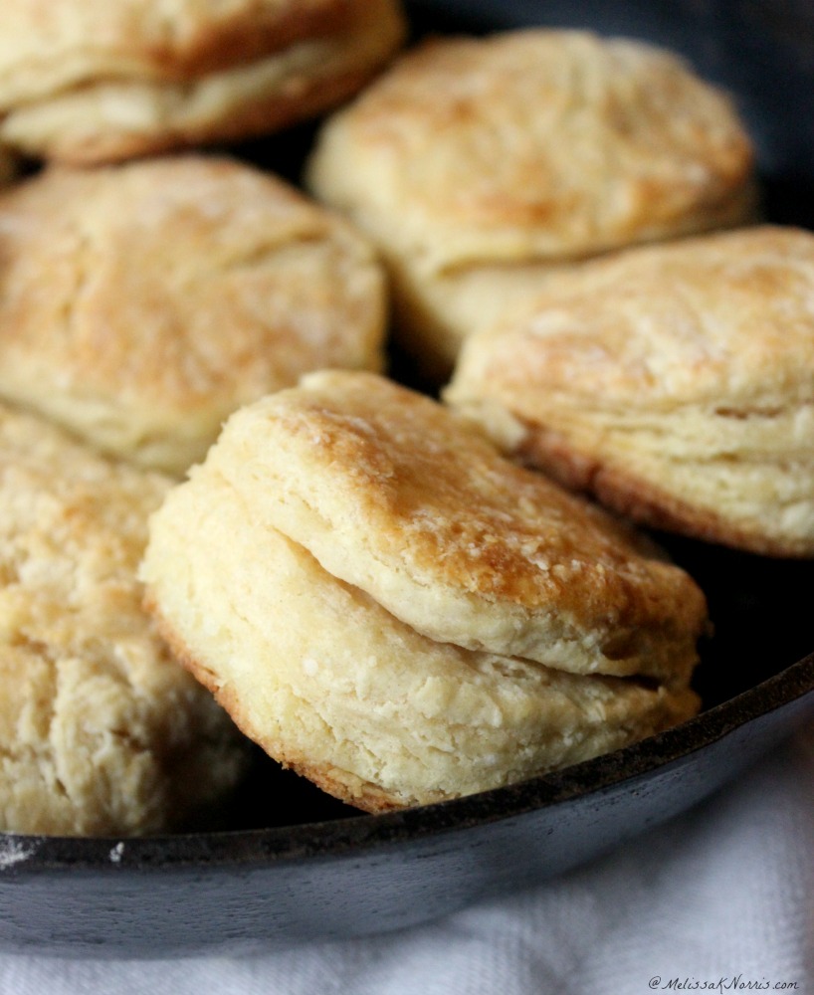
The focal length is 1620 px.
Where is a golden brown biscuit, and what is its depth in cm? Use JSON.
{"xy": [409, 599], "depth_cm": 17.5}
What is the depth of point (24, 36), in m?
0.258
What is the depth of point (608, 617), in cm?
18.6
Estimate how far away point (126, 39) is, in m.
0.254
